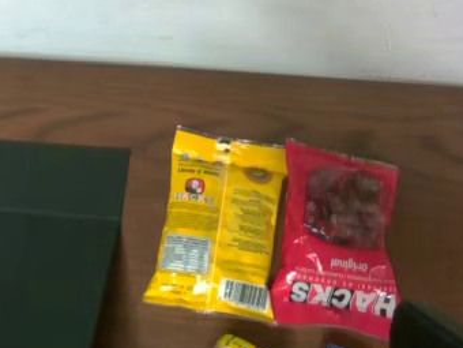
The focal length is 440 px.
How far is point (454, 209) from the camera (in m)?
0.42
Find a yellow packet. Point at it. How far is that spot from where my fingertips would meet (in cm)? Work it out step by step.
Where the fingertips would meet: pixel (167, 336), depth ≈ 9.5 cm
Yellow packet: pixel (229, 169), depth ≈ 42.0 cm
Forward = object depth - fingertip depth = 42.0 - 9.5 = 32.5 cm
Right of the fingertips ≈ 5.8 cm
Down from the fingertips ≈ -3.9 cm
Total distance = sqrt(forward^2 + right^2 + down^2) = sqrt(32.5^2 + 5.8^2 + (-3.9)^2) = 33.2 cm
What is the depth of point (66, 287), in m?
0.36
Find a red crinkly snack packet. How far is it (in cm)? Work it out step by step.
Pixel: (334, 287)
Edge pixels: (332, 325), (349, 157)
Size in the image = sqrt((349 - 332)^2 + (325 - 157)^2) = 169 px
Real size ≈ 15.4 cm
Depth = focal length * real size / size in the image = 440 * 15.4 / 169 = 40.1 cm
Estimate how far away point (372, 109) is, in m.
0.47
